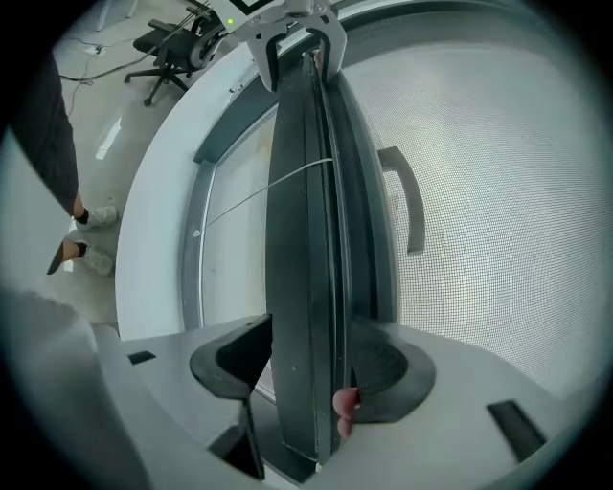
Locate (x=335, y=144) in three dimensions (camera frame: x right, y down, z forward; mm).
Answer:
(28, -109, 135)

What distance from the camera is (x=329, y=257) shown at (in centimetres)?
11.0

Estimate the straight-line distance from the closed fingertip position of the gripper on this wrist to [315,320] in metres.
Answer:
0.02

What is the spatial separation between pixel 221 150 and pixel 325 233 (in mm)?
705

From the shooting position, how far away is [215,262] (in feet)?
1.49

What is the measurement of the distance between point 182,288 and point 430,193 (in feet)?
2.43

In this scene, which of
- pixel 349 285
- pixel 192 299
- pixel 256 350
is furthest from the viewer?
pixel 192 299

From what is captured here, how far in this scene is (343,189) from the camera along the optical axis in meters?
0.12

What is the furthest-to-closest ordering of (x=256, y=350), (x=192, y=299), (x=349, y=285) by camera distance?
(x=192, y=299) > (x=349, y=285) > (x=256, y=350)

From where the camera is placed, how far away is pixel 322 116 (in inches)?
5.51

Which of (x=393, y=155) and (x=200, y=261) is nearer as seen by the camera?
(x=393, y=155)

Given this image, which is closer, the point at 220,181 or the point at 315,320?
the point at 315,320

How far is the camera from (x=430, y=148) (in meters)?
0.12

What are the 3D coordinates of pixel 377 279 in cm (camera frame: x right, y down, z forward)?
(5.3, 2.7, 10.4)

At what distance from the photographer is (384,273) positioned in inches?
4.07

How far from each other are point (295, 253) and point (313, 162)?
91 millimetres

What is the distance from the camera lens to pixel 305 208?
13.7 centimetres

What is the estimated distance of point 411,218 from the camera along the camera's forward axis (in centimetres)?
12.6

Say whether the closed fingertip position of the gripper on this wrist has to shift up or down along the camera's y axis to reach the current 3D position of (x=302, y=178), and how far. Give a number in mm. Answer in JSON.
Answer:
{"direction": "up", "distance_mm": 123}

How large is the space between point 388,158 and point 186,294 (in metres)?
0.71

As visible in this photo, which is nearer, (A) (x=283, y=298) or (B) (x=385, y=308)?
(B) (x=385, y=308)

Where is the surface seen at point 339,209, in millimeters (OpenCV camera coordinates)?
(25, -30, 116)

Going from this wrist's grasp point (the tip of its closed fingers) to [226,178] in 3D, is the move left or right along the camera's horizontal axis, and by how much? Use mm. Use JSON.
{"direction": "left", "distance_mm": 319}

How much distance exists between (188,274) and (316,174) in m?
0.62

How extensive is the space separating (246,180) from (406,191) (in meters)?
0.42

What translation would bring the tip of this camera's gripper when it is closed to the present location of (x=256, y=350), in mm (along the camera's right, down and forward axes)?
(-27, 15, -28)

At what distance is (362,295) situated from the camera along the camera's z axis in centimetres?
10.7
